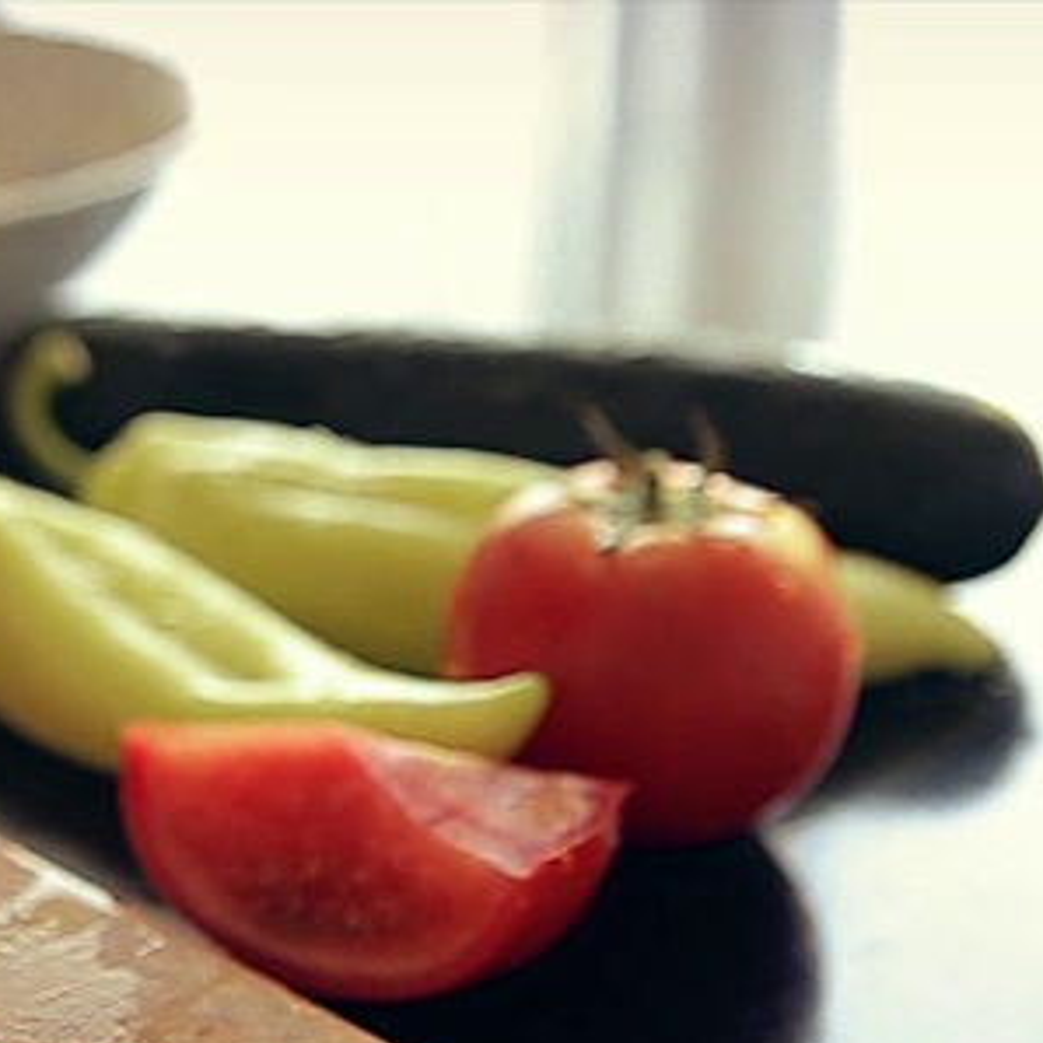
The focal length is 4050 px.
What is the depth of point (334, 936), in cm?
65.0
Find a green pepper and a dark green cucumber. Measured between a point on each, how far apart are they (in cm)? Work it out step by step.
Green pepper: pixel (372, 526), depth ≈ 77.0 cm
Dark green cucumber: pixel (537, 404), depth ≈ 83.6 cm
Gap in the image plane ≈ 4.6 cm
Depth gap = 83.6 - 77.0 = 6.6 cm
Straight-line distance = √(gap in the image plane² + depth gap²) = √(4.6² + 6.6²) = 8.0 cm
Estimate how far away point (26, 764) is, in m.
0.742
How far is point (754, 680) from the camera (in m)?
0.677
